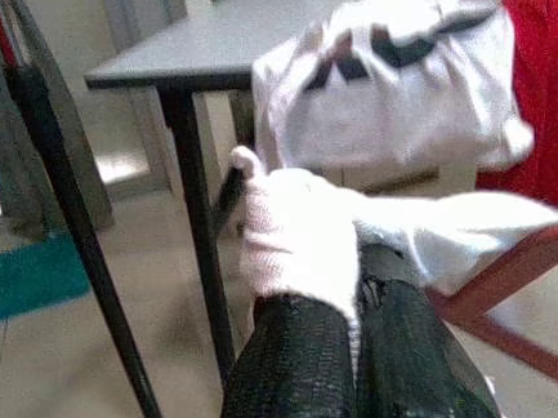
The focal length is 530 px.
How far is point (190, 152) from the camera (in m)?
0.655
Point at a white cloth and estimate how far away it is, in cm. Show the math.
Position in the image: (442, 110)
Opposite edges: (253, 77), (510, 77)
Span in pixels = 510 - 253 = 257 px
Physical span ≈ 22.6 cm
Depth = focal length × physical span / span in pixels = 530 × 22.6 / 257 = 46.6 cm
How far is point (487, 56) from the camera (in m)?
0.426
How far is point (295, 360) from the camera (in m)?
0.062
